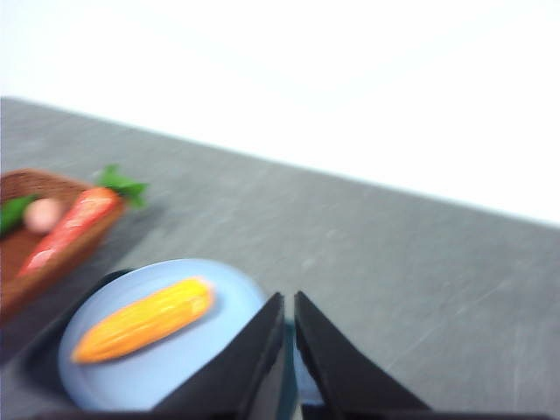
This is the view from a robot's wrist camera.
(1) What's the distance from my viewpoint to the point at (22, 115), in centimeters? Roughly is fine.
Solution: About 84 centimetres.
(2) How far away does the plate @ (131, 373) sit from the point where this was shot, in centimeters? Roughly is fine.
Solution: About 39 centimetres.
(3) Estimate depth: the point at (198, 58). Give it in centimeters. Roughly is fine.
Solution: About 72 centimetres.
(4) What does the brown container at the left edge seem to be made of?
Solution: Woven wicker or similar material
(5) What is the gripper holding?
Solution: Nothing that can be seen
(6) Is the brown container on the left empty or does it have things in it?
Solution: It has several colourful vegetable-like items in it.
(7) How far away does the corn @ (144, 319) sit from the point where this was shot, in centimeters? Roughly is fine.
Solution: About 39 centimetres.
